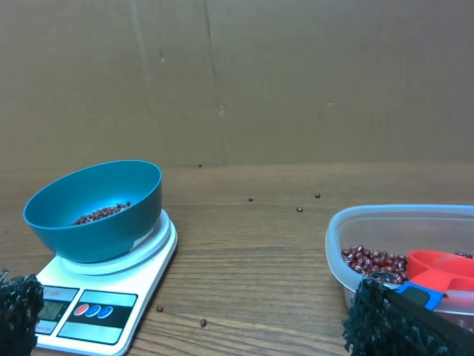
To be horizontally centred in the photo, the scale at (100, 303) would need to move right.
the on-screen vertical direction for getting the bowl at (93, 210) to the scale at (100, 303) is down
